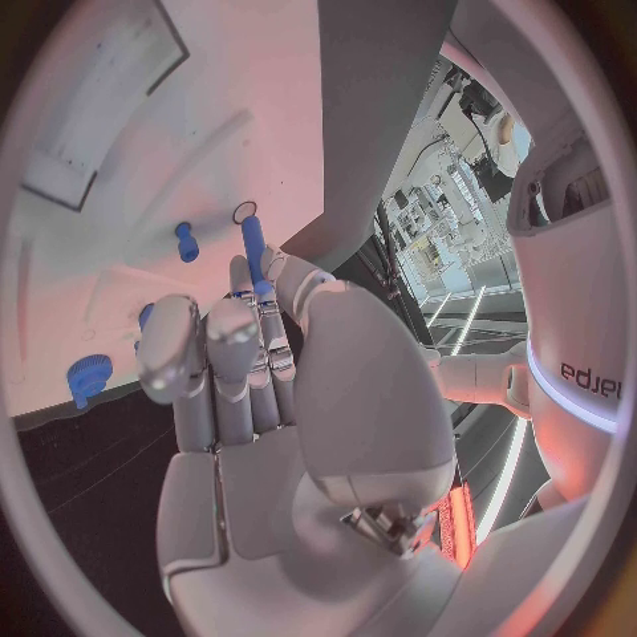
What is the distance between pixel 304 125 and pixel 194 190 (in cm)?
8.5

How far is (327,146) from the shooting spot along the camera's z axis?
13.4 centimetres

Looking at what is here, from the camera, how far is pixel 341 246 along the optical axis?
446 mm

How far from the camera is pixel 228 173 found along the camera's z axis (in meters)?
0.097

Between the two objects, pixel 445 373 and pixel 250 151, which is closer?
pixel 250 151

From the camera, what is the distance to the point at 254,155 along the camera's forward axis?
3.92 inches

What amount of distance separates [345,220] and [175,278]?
0.956 feet

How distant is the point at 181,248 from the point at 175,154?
1.89 inches

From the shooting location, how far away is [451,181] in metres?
1.947

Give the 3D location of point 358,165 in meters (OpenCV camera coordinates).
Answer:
(0.058, -0.151, 0.188)

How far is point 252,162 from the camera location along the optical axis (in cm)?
10.4

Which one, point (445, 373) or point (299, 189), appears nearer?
point (299, 189)

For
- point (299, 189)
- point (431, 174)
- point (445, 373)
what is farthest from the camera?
point (431, 174)

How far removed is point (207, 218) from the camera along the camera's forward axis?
4.46 inches

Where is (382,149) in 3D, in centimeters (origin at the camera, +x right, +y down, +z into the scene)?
(9.1, -17.3, 18.1)

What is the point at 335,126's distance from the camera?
0.118m

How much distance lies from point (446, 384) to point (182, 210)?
503 mm
